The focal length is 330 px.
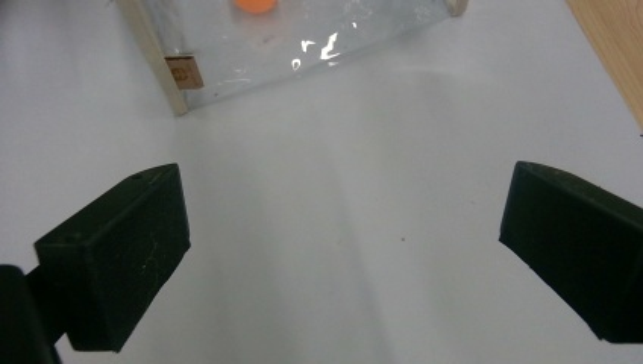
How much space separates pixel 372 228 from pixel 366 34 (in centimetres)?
15.9

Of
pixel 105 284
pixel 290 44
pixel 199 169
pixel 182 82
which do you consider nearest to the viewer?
pixel 105 284

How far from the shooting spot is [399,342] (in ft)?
0.736

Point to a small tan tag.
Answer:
[182, 73]

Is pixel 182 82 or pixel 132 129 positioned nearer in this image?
pixel 182 82

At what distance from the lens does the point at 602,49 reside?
28.9cm

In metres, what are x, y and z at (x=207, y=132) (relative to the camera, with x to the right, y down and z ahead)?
(-0.088, -0.038, 0.255)

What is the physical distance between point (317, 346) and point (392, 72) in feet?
0.700

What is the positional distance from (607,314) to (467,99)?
8.82 inches

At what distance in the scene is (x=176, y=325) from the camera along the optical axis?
227 mm

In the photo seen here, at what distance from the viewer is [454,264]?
23.5cm

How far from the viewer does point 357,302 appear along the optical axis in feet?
0.753

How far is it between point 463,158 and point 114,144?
0.268 metres

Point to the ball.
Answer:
(255, 5)

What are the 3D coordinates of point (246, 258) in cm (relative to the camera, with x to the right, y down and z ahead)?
(-5.3, 5.5, 23.6)

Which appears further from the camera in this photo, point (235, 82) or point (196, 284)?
point (235, 82)

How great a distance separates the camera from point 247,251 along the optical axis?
237 millimetres

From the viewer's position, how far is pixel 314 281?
0.232 meters

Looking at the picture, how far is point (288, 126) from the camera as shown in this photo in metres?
0.256
